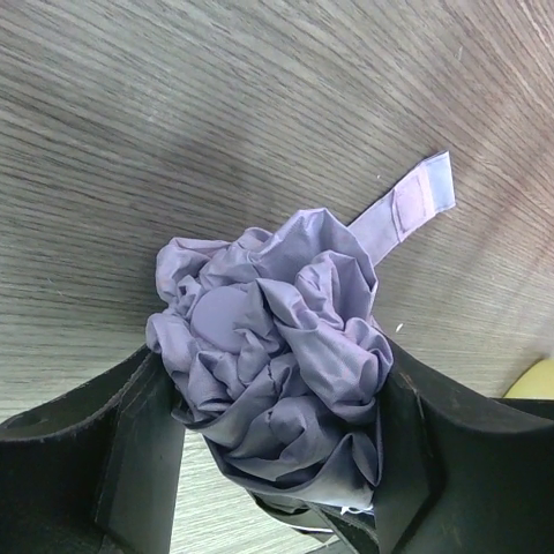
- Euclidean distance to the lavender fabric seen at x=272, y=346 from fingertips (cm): 4
